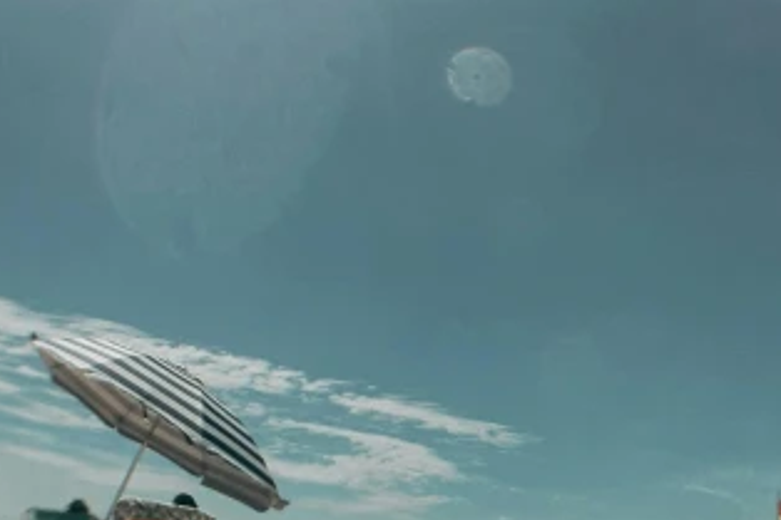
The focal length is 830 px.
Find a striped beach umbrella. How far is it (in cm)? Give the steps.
Position in the image: (162, 414)
Edges: (33, 337), (287, 506)
Size in pixels = √((287 − 33)² + (506 − 337)²) = 305 px
Real size ≈ 163.0 cm
Depth = focal length × real size / size in pixels = 830 × 163.0 / 305 = 443.6 cm
